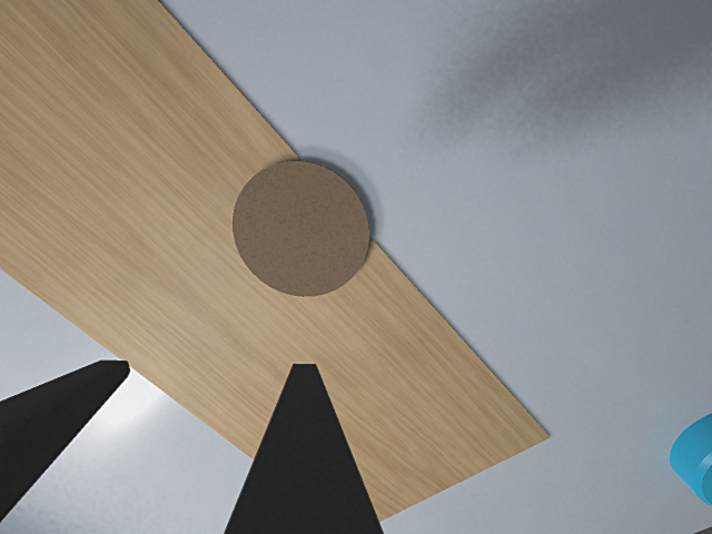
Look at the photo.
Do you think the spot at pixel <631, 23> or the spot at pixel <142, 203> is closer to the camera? spot at pixel <631, 23>
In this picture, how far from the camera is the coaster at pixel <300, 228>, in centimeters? 18.2
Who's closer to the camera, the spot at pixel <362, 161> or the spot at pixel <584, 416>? spot at pixel <362, 161>
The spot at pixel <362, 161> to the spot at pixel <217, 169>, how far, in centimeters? 8.8
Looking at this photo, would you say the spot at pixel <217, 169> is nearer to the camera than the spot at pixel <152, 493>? Yes.
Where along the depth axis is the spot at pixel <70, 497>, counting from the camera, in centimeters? 30.1
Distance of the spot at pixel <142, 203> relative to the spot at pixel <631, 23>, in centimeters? 28.7
